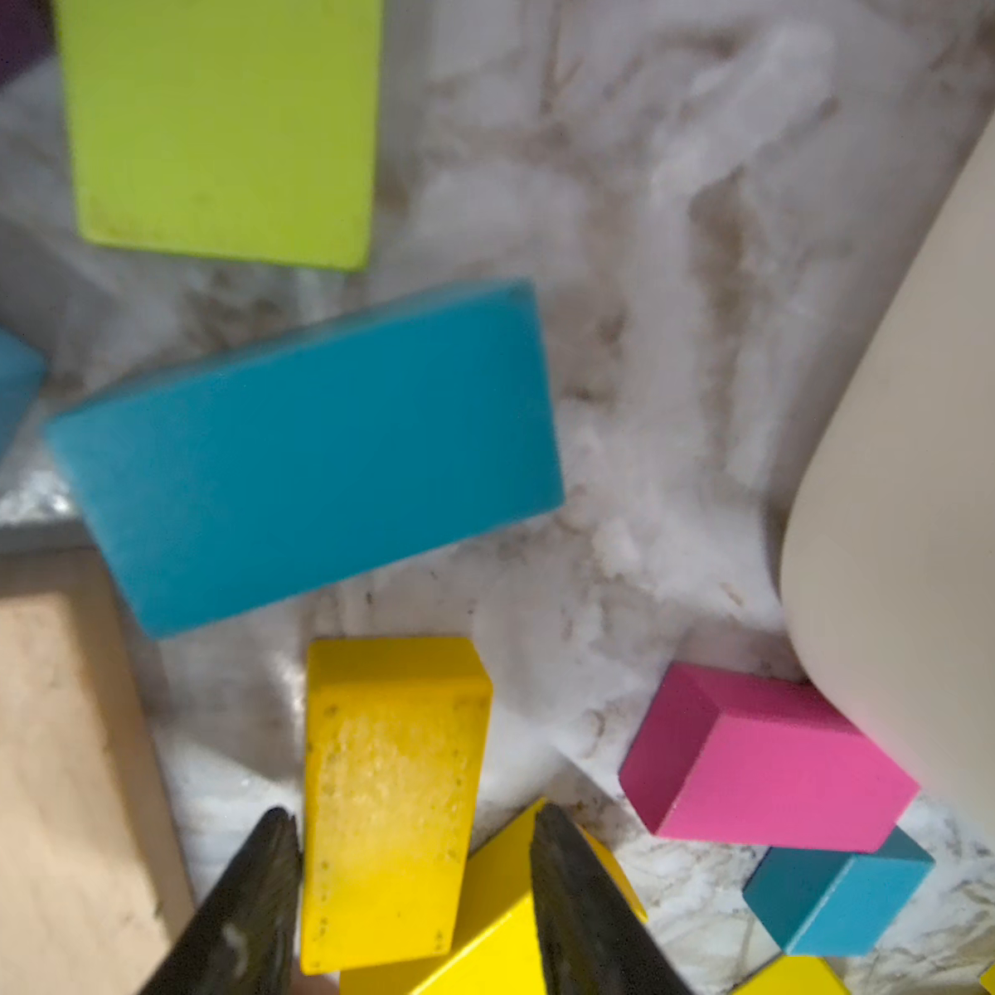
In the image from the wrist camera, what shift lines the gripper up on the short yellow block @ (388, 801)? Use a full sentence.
The gripper is lined up with the short yellow block @ (388, 801) once it moves 0.5 centimetres left and 1.2 centimetres up.
